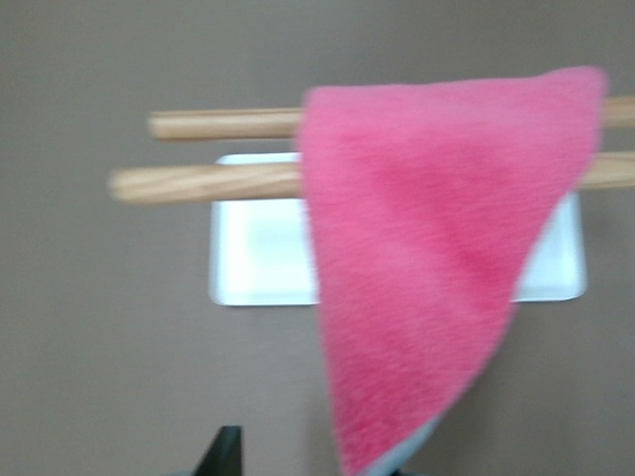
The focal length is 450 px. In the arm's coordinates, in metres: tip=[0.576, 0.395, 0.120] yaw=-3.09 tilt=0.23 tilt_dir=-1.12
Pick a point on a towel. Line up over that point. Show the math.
Towel: pixel (421, 255)
Spot straight below the gripper: (333, 402)
Gap right in the image ≈ 0.044 m
Gap up in the image ≈ 0.068 m
Image right, in the arm's axes = (cos(yaw), sin(yaw)) = (cos(-3.09), sin(-3.09)) = (-0.999, -0.052)
Image up, in the arm's axes = (-sin(yaw), cos(yaw)) = (0.052, -0.999)
Move = gap right × image right + gap up × image up = 0.044 × (-0.999, -0.052) + 0.068 × (0.052, -0.999) = (-0.040, -0.070) m
New position = tip + move = (0.576, 0.395) + (-0.040, -0.070) = (0.536, 0.325) m
Distance to move = √((-0.040)² + (-0.070)²) = 0.081 m
Lined up before moving (within 0.02 m)? 0.081 ≥ 0.02, so no
